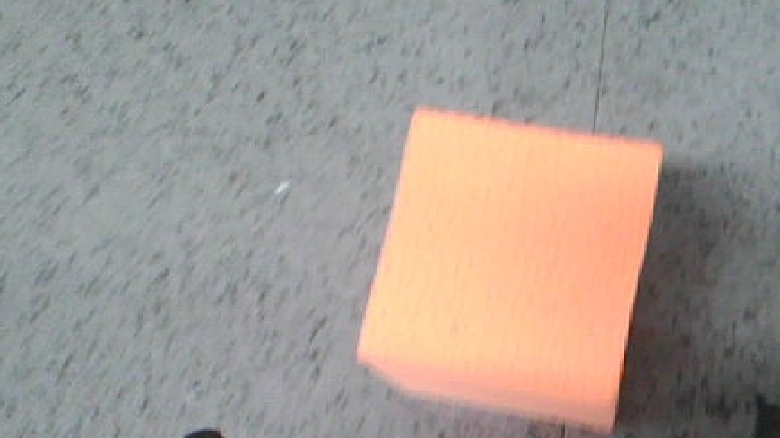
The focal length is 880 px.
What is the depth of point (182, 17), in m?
0.303
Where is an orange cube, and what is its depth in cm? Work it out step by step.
Position in the image: (501, 304)
Edges: (385, 241), (635, 287)
Size in pixels = √((635 − 385)² + (287 − 241)²) = 254 px
True size ≈ 5.8 cm
Depth = focal length × true size / size in pixels = 880 × 5.8 / 254 = 20.1 cm
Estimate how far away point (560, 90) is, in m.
0.281
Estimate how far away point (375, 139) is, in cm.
28.2
